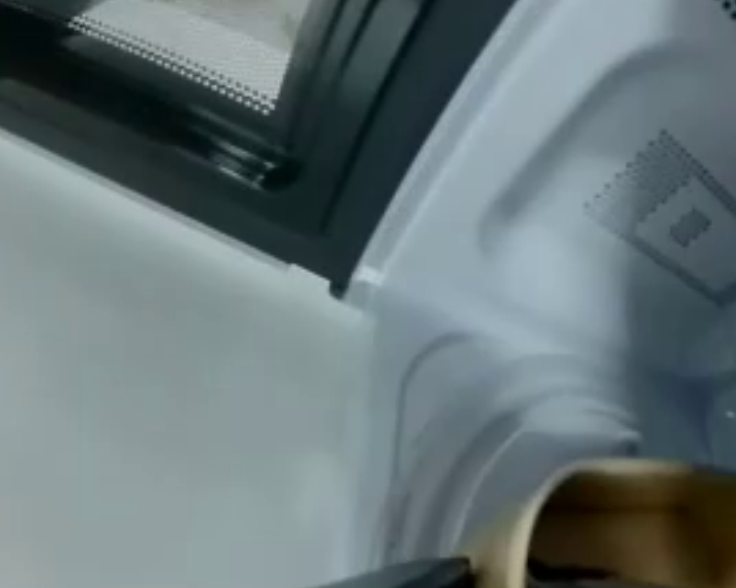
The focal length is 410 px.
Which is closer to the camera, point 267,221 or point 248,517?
point 248,517

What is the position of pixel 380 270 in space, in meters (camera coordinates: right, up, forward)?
(0.006, 0.011, 0.205)

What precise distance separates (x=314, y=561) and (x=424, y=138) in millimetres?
178

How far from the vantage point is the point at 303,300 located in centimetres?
21.9

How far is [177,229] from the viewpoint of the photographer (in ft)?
0.718

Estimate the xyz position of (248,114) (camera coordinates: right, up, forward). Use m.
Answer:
(-0.053, 0.077, 0.181)

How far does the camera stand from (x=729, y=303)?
215 millimetres

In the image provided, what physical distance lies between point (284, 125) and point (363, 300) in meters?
0.091

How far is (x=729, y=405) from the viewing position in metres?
0.228

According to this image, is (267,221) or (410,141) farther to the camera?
(267,221)

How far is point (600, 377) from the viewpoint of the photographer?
0.215 metres

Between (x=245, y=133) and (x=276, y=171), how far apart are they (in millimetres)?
21

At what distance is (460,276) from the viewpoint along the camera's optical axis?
0.197m

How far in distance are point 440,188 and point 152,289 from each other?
141 millimetres

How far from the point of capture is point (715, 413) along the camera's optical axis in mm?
234

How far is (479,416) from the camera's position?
0.582ft

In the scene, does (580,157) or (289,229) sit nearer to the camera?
(580,157)
